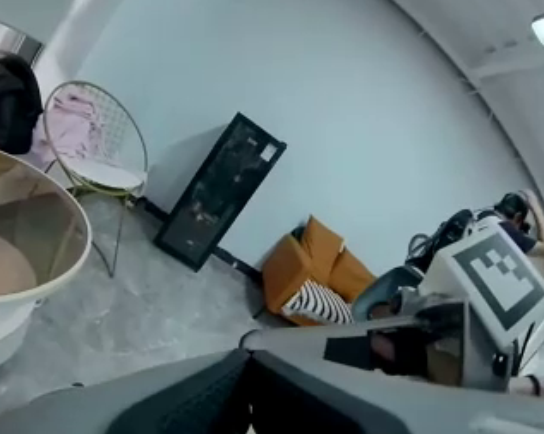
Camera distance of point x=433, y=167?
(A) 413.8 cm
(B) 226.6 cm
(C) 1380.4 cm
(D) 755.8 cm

B

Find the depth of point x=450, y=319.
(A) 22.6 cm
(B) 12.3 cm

B

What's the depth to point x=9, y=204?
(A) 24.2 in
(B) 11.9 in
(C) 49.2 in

A

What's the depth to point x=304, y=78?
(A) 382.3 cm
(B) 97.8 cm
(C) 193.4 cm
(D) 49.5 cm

C

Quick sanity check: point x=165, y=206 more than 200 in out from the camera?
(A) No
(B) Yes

A

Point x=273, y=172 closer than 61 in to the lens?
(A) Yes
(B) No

B

